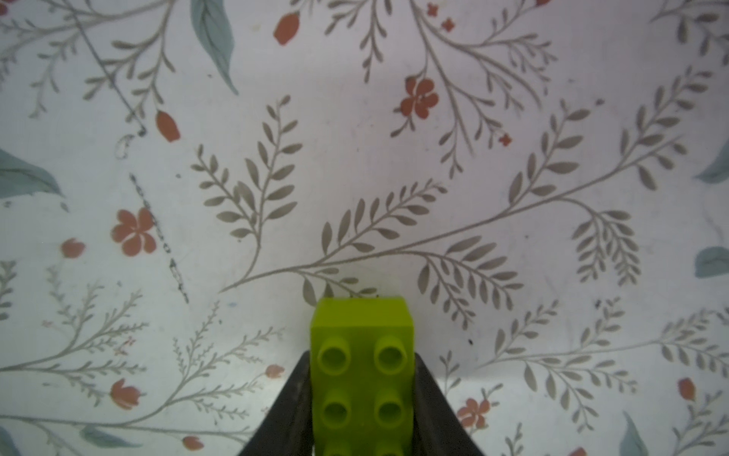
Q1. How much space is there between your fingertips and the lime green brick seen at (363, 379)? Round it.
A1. 0.02 m.

